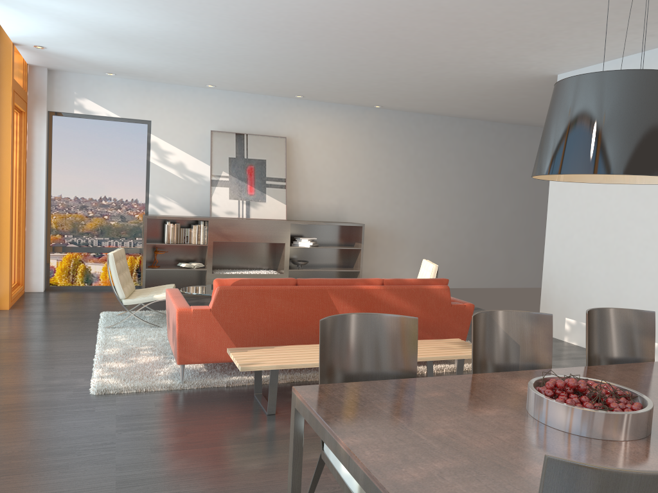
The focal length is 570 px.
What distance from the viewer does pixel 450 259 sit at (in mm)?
10599

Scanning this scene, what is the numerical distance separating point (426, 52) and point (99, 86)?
4.88 metres

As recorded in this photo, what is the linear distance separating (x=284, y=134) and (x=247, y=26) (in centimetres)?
376

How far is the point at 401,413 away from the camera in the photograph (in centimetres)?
208

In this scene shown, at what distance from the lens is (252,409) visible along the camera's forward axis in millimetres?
3975

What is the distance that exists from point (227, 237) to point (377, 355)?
20.0 ft

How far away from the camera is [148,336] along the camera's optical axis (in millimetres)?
5706

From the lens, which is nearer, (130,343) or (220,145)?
(130,343)

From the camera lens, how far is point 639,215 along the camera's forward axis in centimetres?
574

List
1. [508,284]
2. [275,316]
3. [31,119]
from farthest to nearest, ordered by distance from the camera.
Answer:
1. [508,284]
2. [31,119]
3. [275,316]

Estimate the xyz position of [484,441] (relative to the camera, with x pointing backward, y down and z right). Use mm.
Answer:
(-1867, 655, 508)

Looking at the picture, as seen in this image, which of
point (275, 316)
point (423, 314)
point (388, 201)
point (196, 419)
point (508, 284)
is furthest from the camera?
point (508, 284)

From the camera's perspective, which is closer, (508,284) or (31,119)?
(31,119)

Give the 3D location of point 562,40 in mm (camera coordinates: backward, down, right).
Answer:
(-5485, -1941, 2249)

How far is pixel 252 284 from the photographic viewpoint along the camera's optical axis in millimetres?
4413

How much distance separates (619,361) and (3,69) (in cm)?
693

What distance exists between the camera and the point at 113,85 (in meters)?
8.35

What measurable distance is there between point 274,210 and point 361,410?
7.06m

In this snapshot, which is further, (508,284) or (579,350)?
(508,284)

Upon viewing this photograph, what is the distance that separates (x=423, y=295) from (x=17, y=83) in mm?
5679

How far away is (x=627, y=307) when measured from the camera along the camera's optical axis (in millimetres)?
5842

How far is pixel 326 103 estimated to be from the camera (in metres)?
9.51

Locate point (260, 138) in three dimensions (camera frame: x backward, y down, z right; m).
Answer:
(-9.03, -1.64, -1.08)
